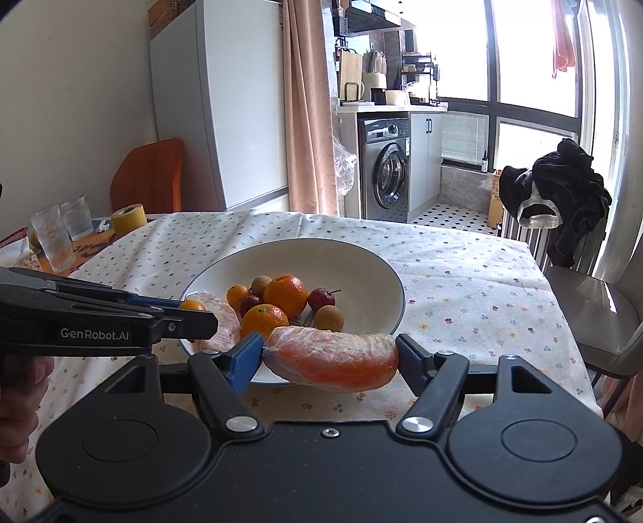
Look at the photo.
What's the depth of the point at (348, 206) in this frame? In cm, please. 165.0
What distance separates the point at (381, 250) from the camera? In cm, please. 40.1
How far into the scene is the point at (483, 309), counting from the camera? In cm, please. 27.2
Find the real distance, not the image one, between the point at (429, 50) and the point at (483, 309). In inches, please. 112.9
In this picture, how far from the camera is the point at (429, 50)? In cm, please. 214.1
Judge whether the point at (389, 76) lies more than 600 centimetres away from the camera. No.
